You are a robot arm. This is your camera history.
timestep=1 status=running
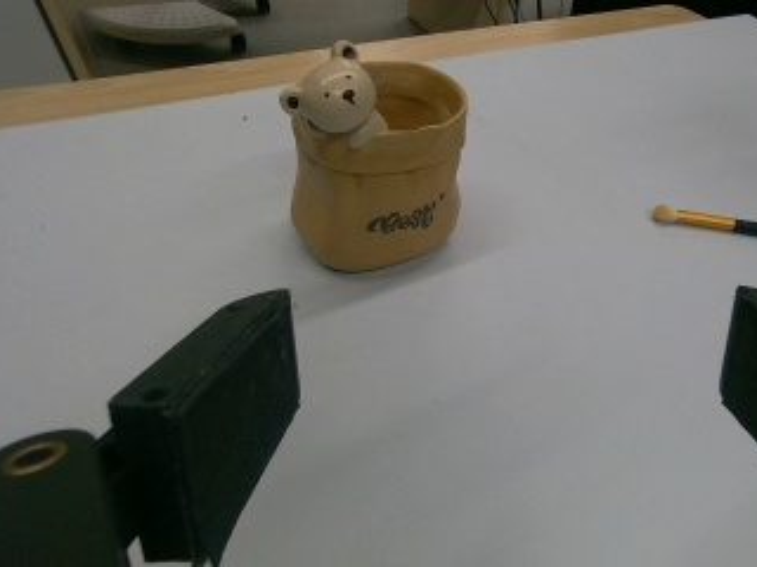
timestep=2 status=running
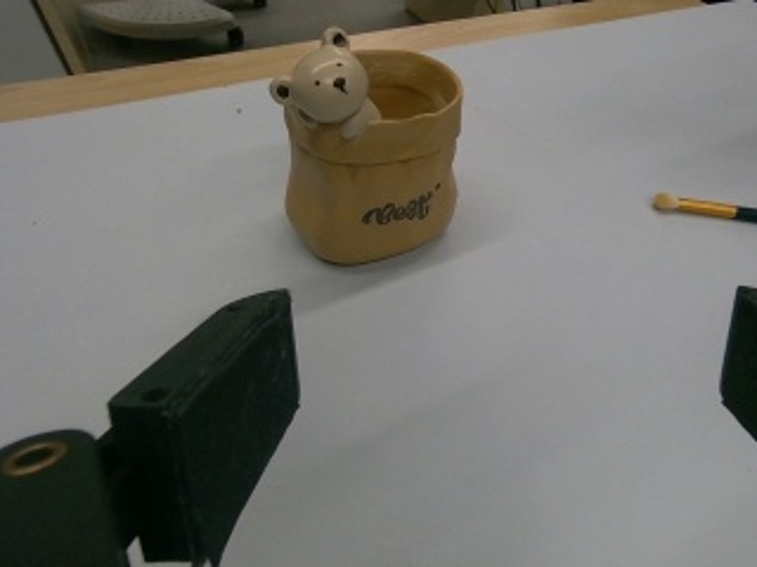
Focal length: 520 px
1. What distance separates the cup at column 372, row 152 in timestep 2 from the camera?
20.9 centimetres
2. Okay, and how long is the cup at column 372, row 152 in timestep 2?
10.0 centimetres
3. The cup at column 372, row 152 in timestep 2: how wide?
7.1 centimetres
